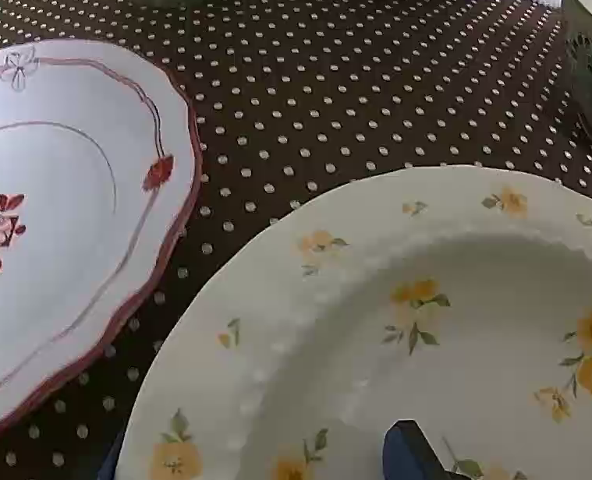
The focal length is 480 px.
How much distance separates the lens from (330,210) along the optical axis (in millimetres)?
130

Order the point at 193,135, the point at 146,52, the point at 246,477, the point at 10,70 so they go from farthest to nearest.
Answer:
the point at 146,52, the point at 10,70, the point at 193,135, the point at 246,477

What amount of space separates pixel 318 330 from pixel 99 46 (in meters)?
0.148

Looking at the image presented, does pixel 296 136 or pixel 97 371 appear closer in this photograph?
pixel 97 371

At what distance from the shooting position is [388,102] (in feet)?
0.694

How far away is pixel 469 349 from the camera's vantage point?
0.133 metres

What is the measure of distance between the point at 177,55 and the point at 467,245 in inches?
6.76

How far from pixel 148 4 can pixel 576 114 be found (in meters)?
0.250

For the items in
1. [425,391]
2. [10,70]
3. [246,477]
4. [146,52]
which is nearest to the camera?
[246,477]

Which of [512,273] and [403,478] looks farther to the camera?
[512,273]

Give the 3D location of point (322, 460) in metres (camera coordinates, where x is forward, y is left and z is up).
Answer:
(0.110, -0.007, -0.054)

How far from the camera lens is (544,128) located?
0.214 meters

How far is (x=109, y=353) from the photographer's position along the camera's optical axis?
13.7cm

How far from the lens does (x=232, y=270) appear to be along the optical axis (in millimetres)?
118

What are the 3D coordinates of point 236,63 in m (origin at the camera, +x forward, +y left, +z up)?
(0.222, 0.027, 0.087)

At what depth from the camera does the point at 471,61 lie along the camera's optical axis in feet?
0.791

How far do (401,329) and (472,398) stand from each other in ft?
0.100

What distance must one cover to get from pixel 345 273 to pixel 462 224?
3.9 centimetres

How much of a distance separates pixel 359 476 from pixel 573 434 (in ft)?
0.235

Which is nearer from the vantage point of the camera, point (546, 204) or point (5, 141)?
point (546, 204)

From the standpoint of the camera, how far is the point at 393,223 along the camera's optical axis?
12.9 centimetres

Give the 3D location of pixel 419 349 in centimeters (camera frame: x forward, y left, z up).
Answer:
(13.0, -3.5, -3.0)

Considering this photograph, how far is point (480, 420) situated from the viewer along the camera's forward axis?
0.124 meters
